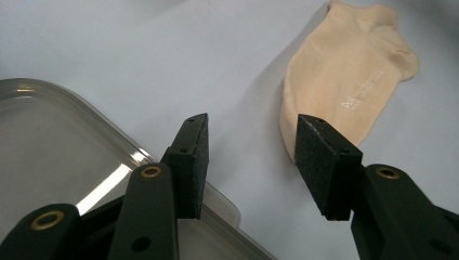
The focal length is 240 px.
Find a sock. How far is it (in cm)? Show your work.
Pixel: (354, 59)
Edge pixels: (297, 53), (380, 110)
Apparent span = √((380 − 297)² + (110 − 53)²) = 101 px
True span ≈ 7.7 cm
Depth = focal length × true span ÷ apparent span = 240 × 7.7 ÷ 101 = 18.3 cm
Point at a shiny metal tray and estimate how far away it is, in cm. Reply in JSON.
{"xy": [70, 158], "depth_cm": 11.3}
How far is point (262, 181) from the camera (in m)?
0.133
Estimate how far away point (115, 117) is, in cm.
12.7
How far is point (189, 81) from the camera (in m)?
0.147
